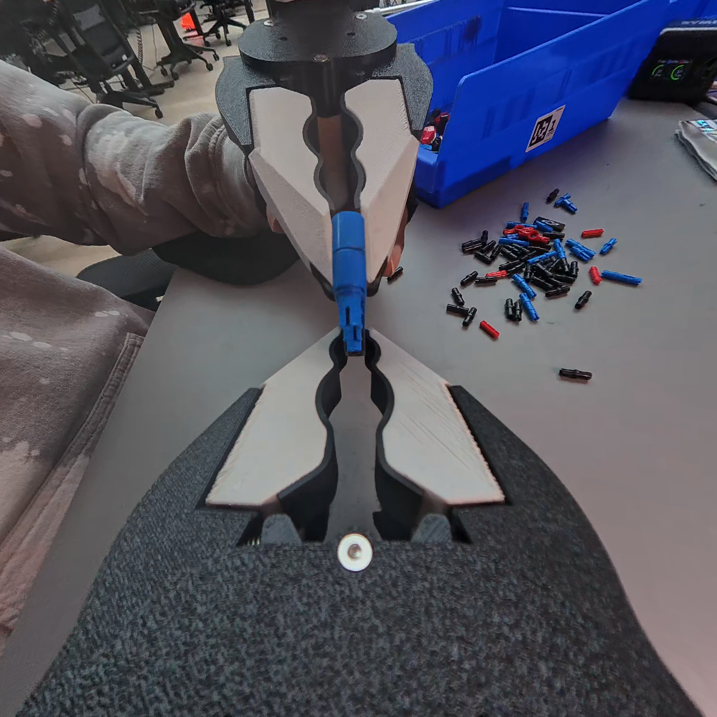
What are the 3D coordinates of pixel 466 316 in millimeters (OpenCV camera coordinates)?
(78, -30, 219)

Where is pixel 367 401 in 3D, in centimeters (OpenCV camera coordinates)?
(0.6, 2.8, 19.7)

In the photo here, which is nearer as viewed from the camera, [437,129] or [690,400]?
[690,400]

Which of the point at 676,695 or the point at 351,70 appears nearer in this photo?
the point at 676,695

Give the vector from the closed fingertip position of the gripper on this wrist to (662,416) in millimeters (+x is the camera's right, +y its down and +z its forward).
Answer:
(170, 47, 16)

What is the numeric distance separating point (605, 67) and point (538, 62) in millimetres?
115

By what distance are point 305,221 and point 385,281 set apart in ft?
0.53

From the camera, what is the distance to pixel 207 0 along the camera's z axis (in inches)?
142.18

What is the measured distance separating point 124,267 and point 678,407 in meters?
0.58

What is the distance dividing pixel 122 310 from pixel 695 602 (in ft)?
1.30

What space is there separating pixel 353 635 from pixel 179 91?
4.53 meters

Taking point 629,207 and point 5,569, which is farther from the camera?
point 629,207

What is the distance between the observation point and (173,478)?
6.8cm

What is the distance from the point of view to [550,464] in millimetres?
162

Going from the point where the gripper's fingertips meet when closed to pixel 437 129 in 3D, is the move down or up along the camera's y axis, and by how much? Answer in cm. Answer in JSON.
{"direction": "up", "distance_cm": 26.9}

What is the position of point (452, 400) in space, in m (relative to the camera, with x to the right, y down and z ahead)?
(0.028, 0.013, 0.090)

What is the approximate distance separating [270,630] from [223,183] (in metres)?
0.28

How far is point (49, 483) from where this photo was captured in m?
0.18

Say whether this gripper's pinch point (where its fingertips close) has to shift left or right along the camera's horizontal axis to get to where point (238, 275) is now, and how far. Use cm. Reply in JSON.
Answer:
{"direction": "left", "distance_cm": 10.7}

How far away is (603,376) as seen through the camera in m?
0.18

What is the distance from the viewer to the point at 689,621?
123mm

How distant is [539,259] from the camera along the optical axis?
0.789 ft

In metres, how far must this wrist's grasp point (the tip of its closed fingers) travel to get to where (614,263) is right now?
0.22

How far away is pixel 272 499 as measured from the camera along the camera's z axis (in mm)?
64

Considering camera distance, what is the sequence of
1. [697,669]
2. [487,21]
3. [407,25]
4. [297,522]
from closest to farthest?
[297,522] → [697,669] → [407,25] → [487,21]

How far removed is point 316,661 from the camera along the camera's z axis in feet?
0.13

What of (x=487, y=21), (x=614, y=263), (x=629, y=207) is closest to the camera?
(x=614, y=263)
